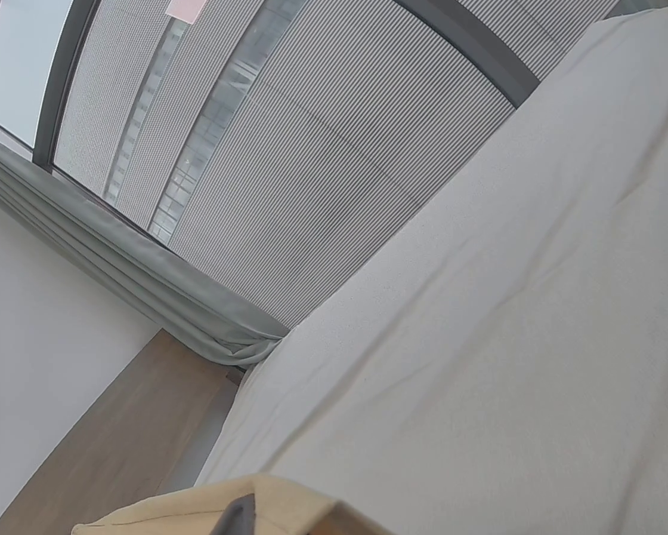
1. What distance is there between point (478, 300) and point (181, 53) (millimeters)?
1290
2. What distance is there between point (405, 436) and point (112, 91) (millimeters)?
1599
3. What distance is there between point (228, 162) and point (387, 279) (millimeters)?
787
